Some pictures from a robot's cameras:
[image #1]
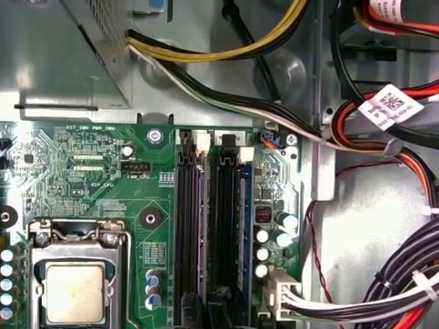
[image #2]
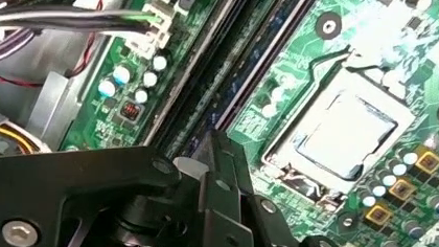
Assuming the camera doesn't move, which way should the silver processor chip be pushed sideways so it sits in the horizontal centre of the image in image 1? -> right
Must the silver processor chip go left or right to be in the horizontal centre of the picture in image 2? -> left
